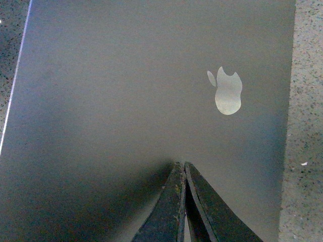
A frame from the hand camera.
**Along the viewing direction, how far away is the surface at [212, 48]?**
Approx. 12.4 cm.

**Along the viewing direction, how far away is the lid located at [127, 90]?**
Approx. 9.0 cm.

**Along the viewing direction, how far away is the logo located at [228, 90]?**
Approx. 13.6 cm.

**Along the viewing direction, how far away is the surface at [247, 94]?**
Approx. 15.7 cm.

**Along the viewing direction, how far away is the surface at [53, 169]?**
Approx. 7.2 cm.

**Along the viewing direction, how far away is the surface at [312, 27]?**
Approx. 22.0 cm.

